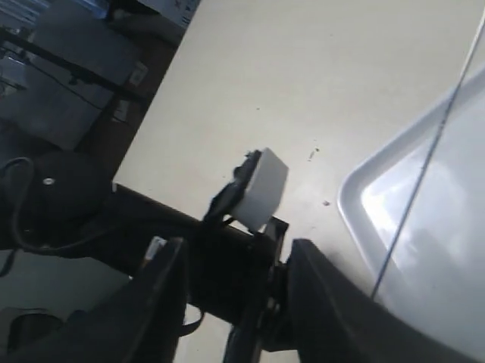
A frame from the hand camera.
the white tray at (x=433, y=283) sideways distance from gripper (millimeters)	right 135
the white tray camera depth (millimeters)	261
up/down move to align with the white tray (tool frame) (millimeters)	down 96
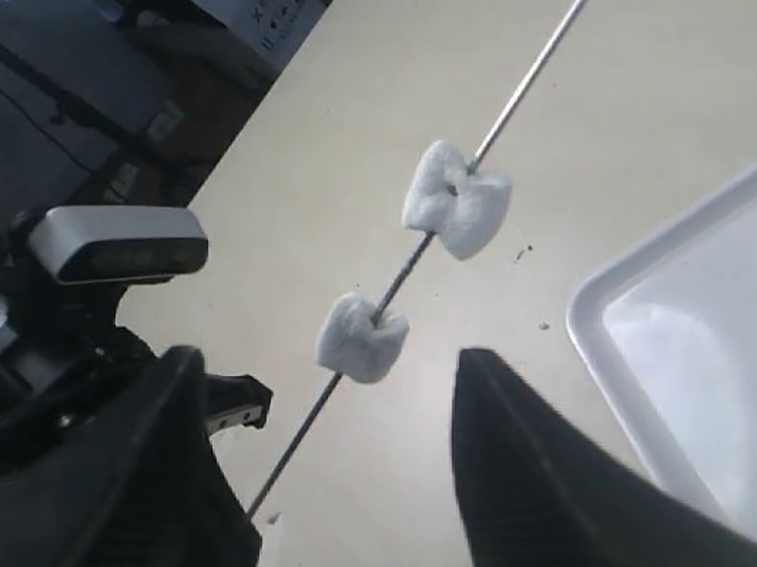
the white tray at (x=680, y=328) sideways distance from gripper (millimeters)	right 189
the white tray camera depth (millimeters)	381
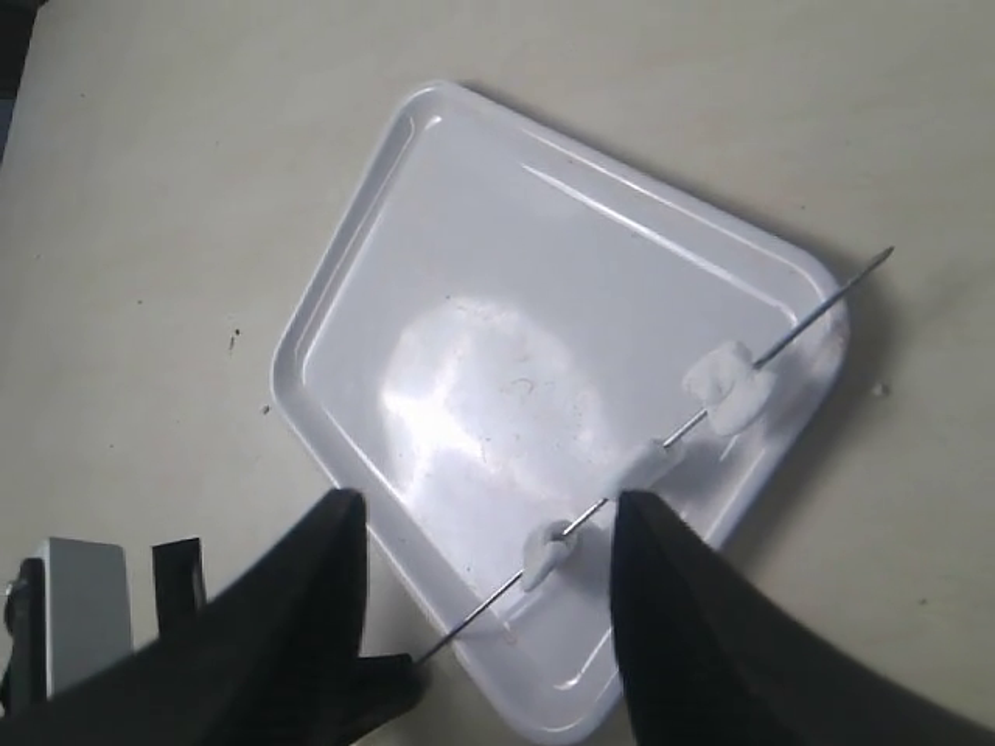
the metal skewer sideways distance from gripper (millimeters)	right 119
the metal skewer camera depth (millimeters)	236
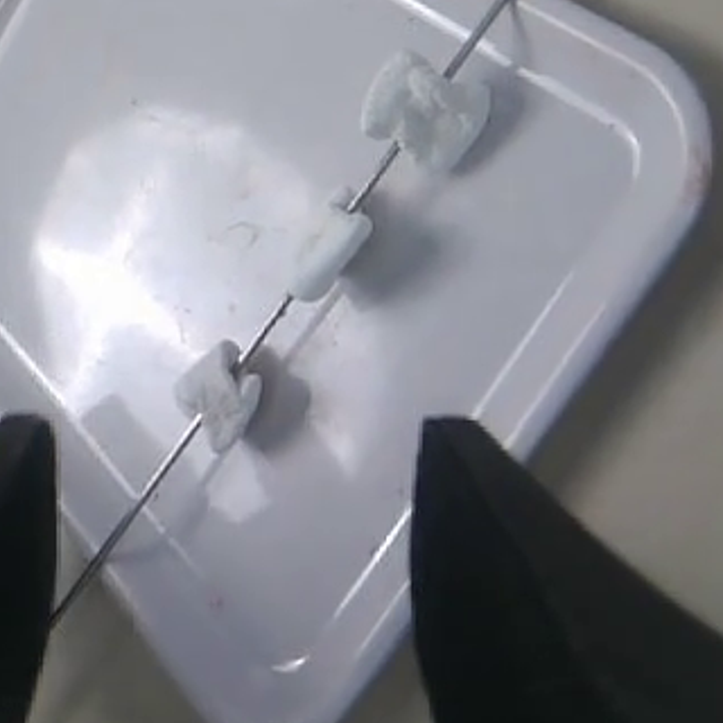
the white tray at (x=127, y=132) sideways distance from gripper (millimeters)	left 33
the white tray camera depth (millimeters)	352
